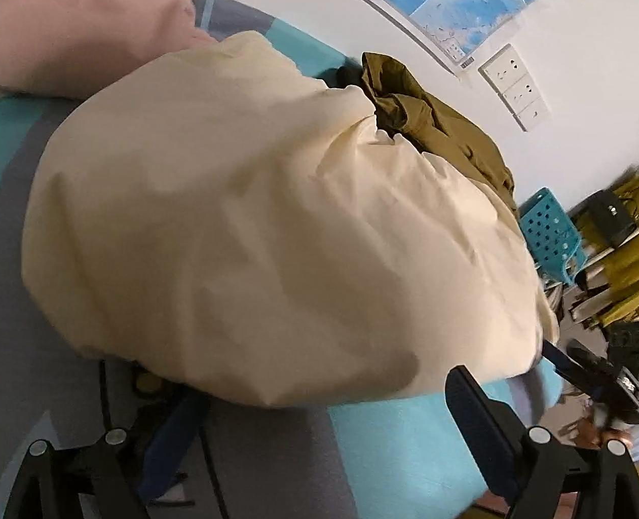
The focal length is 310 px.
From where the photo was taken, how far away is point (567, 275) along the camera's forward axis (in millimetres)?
742

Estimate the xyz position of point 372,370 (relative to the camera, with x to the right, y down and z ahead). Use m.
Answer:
(0.019, 0.040, 0.106)

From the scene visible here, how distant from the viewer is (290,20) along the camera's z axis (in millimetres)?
322

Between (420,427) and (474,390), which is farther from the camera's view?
(420,427)

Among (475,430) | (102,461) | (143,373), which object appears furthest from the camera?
(143,373)

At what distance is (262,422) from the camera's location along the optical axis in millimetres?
112

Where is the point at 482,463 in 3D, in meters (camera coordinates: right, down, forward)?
(0.048, 0.059, 0.068)

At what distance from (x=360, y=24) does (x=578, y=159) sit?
2.599 feet

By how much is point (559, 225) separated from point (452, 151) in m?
0.671

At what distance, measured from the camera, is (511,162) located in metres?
0.659

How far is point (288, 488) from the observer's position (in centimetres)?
10.1

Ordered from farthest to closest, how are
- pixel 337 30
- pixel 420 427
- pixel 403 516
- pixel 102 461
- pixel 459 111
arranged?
pixel 459 111 > pixel 337 30 > pixel 420 427 > pixel 403 516 > pixel 102 461

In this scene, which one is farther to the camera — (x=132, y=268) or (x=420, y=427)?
(x=420, y=427)

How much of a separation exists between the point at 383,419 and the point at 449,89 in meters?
0.537

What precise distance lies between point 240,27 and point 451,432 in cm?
46.3

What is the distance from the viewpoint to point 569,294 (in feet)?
3.425

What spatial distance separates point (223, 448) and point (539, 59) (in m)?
0.707

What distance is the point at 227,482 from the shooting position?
0.296 feet

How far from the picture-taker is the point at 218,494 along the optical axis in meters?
0.085

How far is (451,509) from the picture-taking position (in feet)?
0.448

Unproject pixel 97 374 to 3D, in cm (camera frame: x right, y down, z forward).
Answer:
(-7.9, 3.8, 8.4)

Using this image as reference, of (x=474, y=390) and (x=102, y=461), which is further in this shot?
(x=474, y=390)
